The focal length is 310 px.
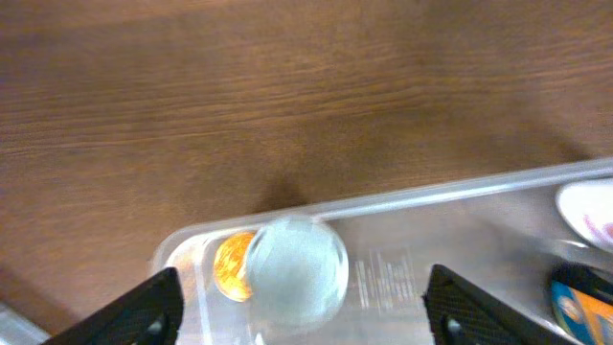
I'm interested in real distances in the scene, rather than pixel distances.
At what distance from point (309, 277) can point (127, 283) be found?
0.694 ft

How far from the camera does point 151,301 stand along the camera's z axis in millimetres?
77

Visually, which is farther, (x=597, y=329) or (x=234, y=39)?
(x=234, y=39)

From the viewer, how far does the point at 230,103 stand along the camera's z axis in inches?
9.77

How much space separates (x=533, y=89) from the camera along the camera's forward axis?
23.8 centimetres

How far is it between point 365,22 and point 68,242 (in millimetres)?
297

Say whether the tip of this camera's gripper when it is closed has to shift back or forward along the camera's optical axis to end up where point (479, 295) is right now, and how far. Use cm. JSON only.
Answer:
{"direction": "back", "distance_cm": 2.3}

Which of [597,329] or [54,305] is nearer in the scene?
[597,329]

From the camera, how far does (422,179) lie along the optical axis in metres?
0.238

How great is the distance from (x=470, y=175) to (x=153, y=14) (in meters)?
0.286

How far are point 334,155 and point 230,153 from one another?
0.269 feet

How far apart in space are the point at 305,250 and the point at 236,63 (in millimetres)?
197

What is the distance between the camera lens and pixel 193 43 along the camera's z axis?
0.253m

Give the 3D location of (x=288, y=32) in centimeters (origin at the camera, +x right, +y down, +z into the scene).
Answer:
(-1.5, -11.3, 25.0)

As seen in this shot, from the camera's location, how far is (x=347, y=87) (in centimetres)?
24.5

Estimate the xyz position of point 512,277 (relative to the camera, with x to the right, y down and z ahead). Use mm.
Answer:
(154, 78, 230)

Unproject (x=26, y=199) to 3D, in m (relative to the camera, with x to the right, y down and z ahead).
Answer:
(-0.230, 0.022, 0.252)

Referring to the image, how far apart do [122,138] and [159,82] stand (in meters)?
0.054

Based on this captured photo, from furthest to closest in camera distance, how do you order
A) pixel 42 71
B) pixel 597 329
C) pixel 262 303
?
pixel 42 71
pixel 597 329
pixel 262 303

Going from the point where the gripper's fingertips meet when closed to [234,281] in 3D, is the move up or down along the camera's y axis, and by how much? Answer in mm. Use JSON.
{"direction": "down", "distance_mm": 31}

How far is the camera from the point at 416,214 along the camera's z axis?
23.6 cm

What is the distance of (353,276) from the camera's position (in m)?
0.235

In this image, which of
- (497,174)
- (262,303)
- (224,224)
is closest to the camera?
(262,303)

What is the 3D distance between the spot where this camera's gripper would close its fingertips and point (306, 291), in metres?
0.003

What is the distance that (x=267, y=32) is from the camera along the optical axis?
250 mm

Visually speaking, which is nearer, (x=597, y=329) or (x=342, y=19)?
(x=597, y=329)

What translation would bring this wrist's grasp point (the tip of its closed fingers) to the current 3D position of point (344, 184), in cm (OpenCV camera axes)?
(2.9, -2.5, 14.5)
